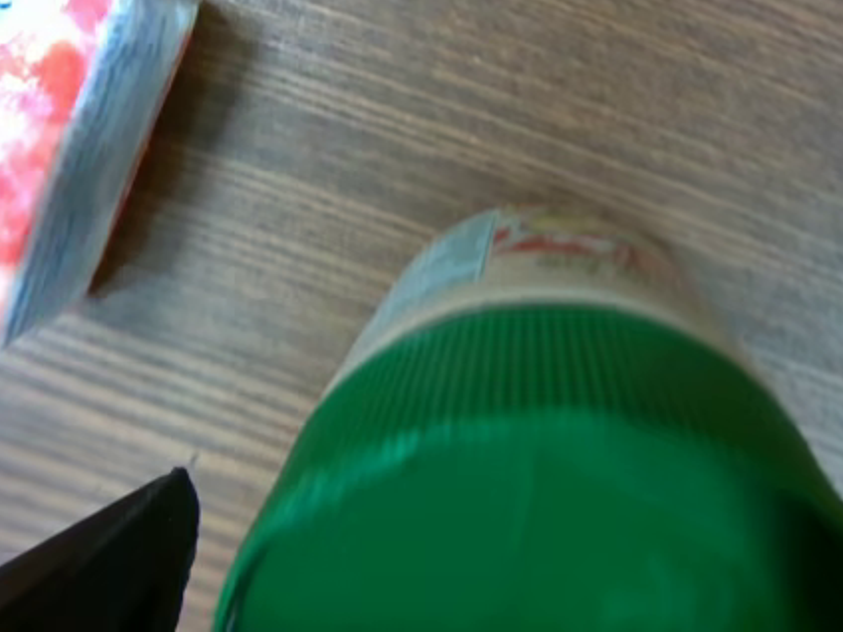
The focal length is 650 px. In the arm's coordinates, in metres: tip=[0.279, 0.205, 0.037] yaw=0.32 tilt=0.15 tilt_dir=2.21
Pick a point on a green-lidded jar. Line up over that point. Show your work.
Green-lidded jar: at (669, 519)
Going straight down, the gripper lands at: (494, 372)
Offset right in the image: about 0.018 m
Offset up in the image: about 0.025 m (as if seen from straight overhead; perspective puts the point's pixel below the landing spot)
Image right, in the arm's axes = (cos(yaw), sin(yaw)) = (cos(0.32), sin(0.32)) = (0.949, 0.315)
Image up, in the arm's axes = (-sin(yaw), cos(yaw)) = (-0.315, 0.949)
Move = offset right * image right + offset up * image up = 0.018 * (0.949, 0.315) + 0.025 * (-0.315, 0.949) = (0.009, 0.029) m
New position = tip + move = (0.279, 0.205) + (0.009, 0.029) = (0.288, 0.234) m
Length of the move = sqrt(0.009^2 + 0.029^2) = 0.030 m
Lined up before moving (within 0.02 m)? 0.030 >= 0.02, so no
